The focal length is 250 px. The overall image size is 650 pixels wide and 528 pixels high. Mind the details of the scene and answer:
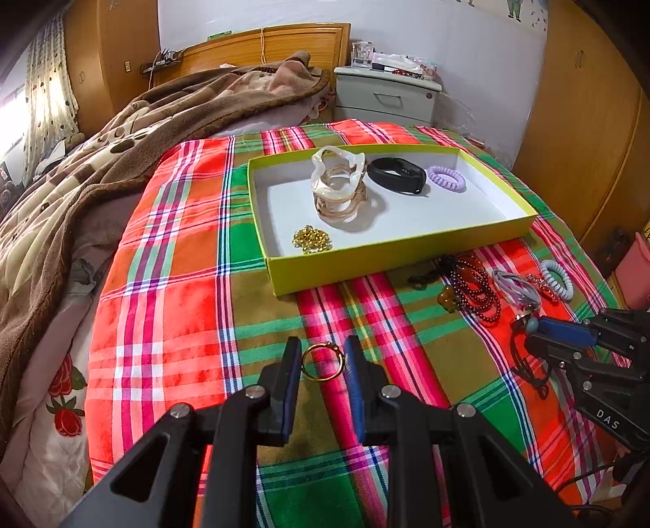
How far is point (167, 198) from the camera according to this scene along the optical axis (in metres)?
0.238

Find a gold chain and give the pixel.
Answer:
[312,239]

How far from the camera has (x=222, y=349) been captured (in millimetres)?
138

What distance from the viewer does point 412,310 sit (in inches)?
6.32

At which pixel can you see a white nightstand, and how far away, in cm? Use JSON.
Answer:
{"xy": [386, 96], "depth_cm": 72.8}

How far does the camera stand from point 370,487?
0.299 ft

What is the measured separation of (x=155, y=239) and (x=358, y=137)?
30.3cm

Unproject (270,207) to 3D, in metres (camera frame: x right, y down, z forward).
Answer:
(-0.048, -0.067, 0.223)

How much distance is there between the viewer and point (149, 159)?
1.159 feet

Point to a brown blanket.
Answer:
(102,163)

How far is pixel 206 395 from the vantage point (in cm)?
11.9

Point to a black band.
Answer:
[396, 175]

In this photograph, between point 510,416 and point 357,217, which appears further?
point 357,217

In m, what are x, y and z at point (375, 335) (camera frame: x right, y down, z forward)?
(0.033, 0.035, 0.149)

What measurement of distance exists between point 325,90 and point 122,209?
85.7cm

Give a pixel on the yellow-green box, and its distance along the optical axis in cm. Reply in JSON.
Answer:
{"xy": [398, 256], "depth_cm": 16.4}

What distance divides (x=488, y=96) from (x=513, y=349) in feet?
4.809

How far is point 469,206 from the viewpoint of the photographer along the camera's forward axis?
0.237 metres

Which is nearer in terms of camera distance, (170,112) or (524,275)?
(524,275)

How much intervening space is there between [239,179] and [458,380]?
280 millimetres

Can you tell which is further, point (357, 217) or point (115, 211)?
point (115, 211)

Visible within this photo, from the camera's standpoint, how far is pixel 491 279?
0.178 metres

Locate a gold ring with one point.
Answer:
(323,362)
